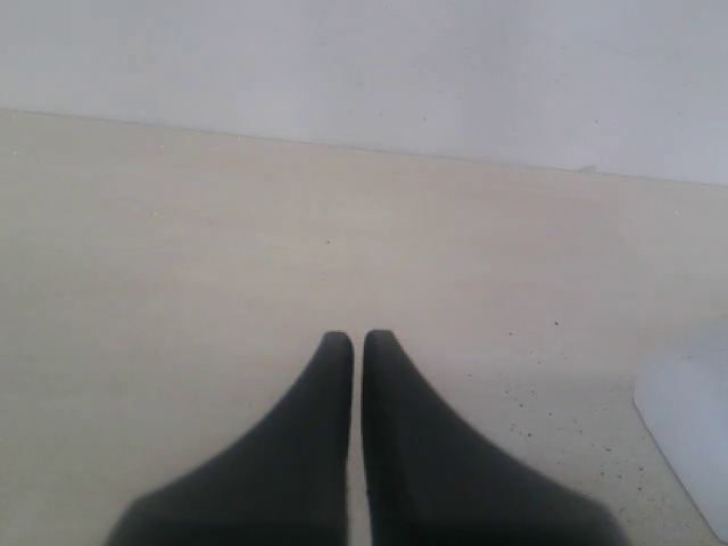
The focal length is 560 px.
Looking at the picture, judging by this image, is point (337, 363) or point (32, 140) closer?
point (337, 363)

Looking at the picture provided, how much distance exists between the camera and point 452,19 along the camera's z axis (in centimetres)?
59.9

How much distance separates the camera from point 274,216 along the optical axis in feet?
1.731

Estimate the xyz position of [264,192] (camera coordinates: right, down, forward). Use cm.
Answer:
(-9.8, -5.5, 56.3)

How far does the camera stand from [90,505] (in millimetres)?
277

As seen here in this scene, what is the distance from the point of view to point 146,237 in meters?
0.473

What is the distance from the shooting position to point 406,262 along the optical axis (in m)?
0.489

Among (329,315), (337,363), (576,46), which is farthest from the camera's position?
(576,46)

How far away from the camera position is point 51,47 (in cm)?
60.9

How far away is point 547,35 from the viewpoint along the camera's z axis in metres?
0.612

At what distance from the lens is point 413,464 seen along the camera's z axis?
6.6cm

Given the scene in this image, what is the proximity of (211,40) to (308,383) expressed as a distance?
59.2 centimetres

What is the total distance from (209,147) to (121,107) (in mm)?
116

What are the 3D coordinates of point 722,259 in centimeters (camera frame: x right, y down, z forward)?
(36.1, 1.2, 56.5)

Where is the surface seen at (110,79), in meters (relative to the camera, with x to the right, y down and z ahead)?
(-0.280, -0.188, 0.631)

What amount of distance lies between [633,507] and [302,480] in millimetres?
321

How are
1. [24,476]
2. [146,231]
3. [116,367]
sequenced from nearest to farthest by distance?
[24,476] → [116,367] → [146,231]

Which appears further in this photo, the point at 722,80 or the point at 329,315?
the point at 722,80

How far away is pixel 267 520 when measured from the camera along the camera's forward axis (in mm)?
51

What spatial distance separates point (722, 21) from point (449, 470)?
71.1cm

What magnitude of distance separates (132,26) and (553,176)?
507mm

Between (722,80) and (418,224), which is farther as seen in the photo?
(722,80)
